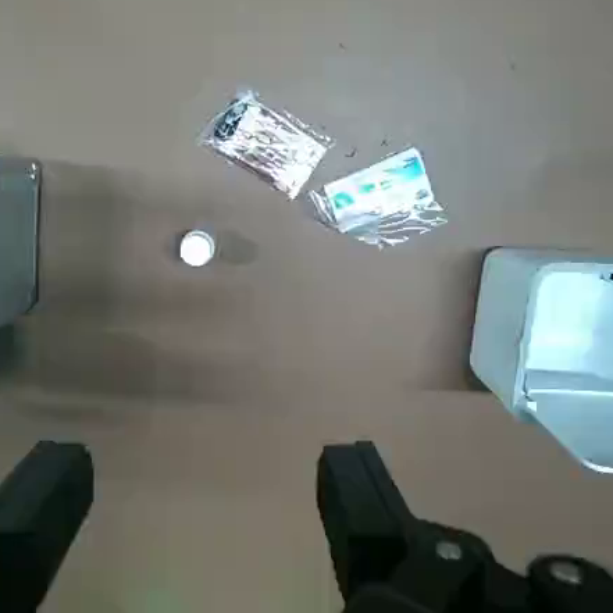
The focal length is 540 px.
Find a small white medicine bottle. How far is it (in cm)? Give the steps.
Location: (196, 246)
Edges: (197, 230), (197, 266)
Apparent size = 266 − 230 = 36 px
Real size ≈ 3.4 cm
Distance from the camera = focal length × real size ÷ apparent size = 540 × 3.4 ÷ 36 = 51.0 cm
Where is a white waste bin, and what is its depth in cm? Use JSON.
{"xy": [584, 362], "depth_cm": 57.0}
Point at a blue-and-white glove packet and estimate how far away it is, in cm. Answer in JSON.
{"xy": [376, 196], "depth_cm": 55.0}
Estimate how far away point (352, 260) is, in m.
0.56
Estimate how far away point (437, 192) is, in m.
0.55
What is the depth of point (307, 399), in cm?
60.0
